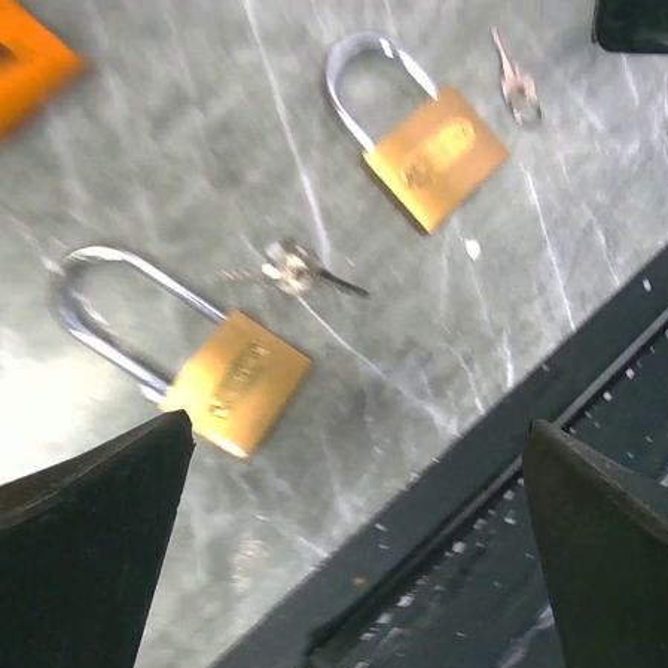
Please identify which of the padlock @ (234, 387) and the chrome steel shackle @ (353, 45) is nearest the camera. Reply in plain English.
Of the padlock @ (234, 387) and the chrome steel shackle @ (353, 45), nearest the camera position is the padlock.
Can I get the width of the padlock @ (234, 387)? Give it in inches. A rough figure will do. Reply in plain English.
Side to side, the width of the padlock @ (234, 387) is about 2 inches.
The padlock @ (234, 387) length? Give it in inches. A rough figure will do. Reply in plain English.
Judging from the image, the padlock @ (234, 387) is about 5 inches long.
